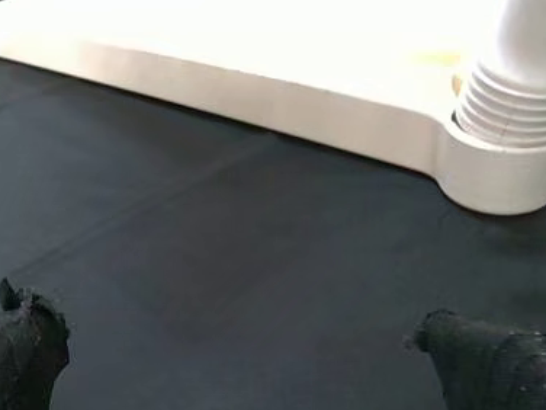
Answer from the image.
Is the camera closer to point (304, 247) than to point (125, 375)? no
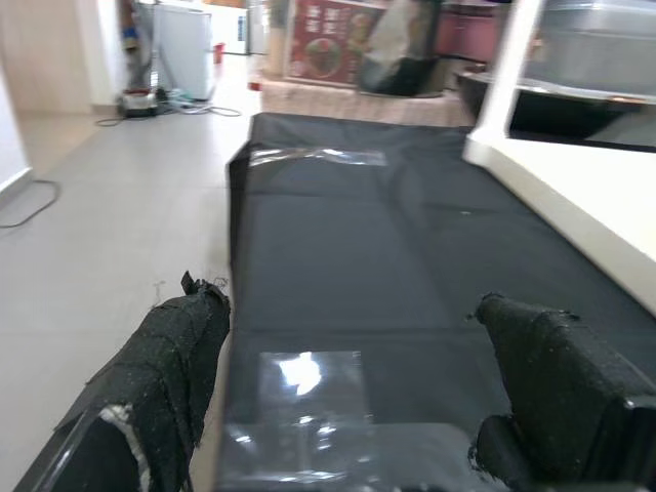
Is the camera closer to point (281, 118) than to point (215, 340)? no
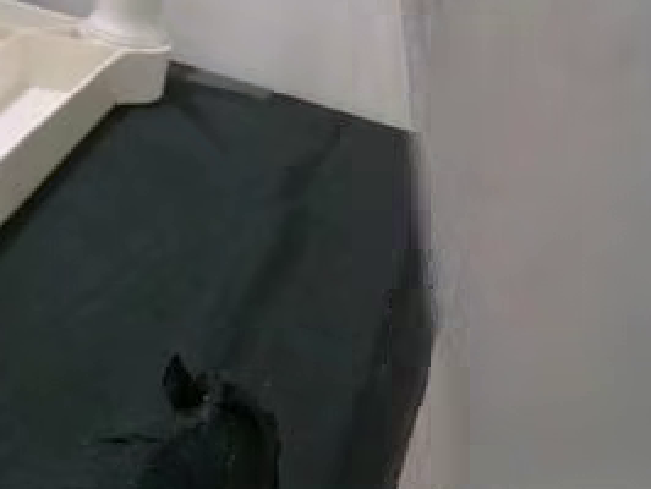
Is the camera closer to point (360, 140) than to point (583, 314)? no
